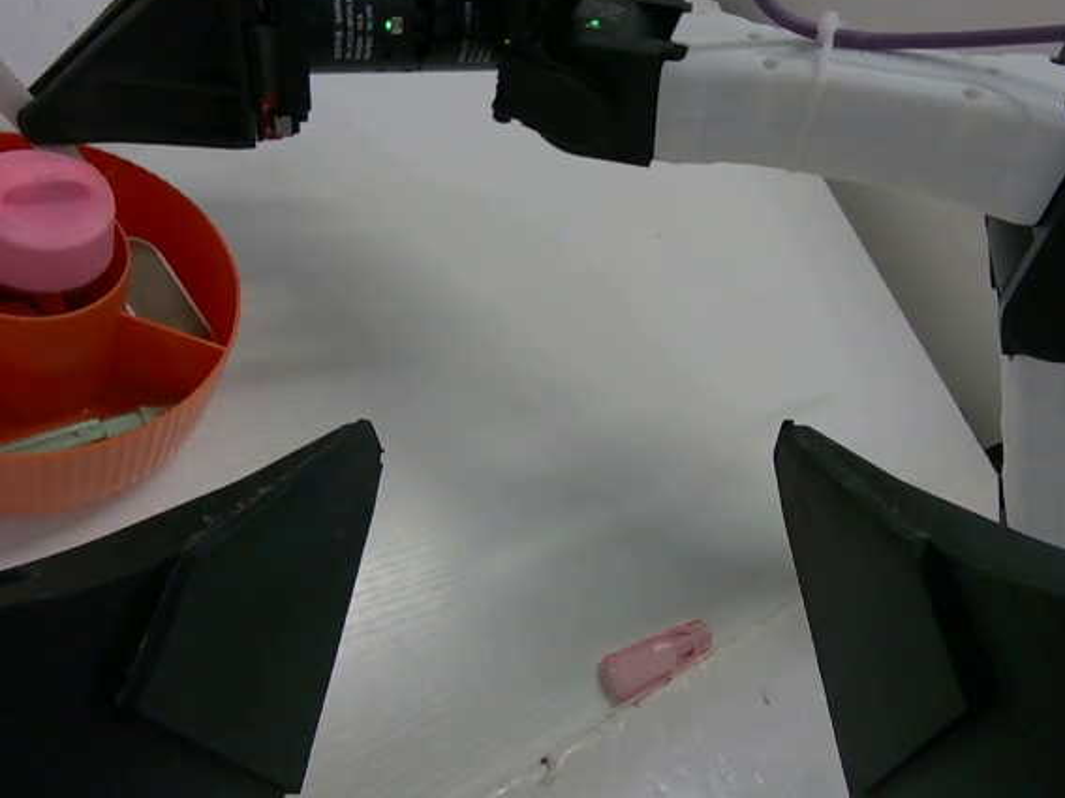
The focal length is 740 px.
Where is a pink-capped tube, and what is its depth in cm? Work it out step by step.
Location: (641, 667)
Opposite edges: (648, 640), (666, 681)
Size in pixels = √((666 − 648)² + (681 − 640)²) = 45 px
True size ≈ 2.6 cm
Depth = focal length × true size / size in pixels = 740 × 2.6 / 45 = 42.8 cm
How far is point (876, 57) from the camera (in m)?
0.311
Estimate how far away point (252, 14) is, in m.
0.281
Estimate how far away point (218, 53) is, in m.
0.286
